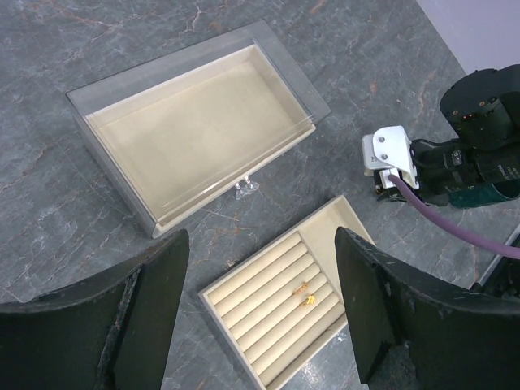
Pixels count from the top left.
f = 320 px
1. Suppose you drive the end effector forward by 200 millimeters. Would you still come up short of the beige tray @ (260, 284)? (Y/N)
N
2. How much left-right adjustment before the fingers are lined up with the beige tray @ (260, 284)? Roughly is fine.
left by 3 millimeters
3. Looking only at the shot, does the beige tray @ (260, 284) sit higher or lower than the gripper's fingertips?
lower
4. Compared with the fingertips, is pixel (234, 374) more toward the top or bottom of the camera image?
bottom
